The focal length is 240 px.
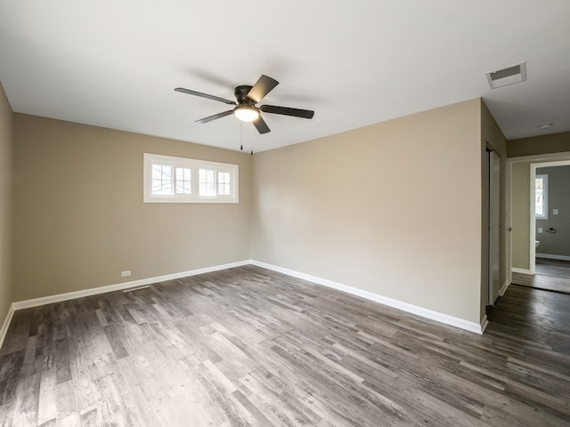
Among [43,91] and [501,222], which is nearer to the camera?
[43,91]

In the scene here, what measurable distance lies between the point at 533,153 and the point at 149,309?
21.2ft

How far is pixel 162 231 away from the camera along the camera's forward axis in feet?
14.8

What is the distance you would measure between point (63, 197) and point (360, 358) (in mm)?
4489

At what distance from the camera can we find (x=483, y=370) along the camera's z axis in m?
2.06

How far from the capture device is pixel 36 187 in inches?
132

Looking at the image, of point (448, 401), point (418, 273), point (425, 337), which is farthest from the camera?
point (418, 273)

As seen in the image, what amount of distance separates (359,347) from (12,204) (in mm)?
4626

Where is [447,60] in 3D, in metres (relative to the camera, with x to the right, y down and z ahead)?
(1.38, -1.30, 2.04)

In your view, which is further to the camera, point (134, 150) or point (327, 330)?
point (134, 150)

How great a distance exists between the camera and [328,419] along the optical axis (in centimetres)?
158

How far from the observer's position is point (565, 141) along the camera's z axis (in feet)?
12.1

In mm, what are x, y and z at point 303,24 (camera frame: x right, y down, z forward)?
(126, -1307, 1659)

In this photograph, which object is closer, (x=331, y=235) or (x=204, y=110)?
(x=204, y=110)

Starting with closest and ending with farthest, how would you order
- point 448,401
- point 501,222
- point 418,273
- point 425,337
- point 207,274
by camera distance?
point 448,401
point 425,337
point 418,273
point 501,222
point 207,274

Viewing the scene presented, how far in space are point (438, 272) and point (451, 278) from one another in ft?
0.49

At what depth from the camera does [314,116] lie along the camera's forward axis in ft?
11.0

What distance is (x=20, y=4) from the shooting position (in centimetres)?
149

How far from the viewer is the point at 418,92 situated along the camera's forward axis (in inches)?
102

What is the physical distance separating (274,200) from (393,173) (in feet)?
8.55

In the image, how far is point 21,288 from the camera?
10.8 feet

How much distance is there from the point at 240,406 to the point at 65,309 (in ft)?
10.2

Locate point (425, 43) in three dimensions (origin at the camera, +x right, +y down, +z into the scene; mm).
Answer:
(1067, -1297, 1826)
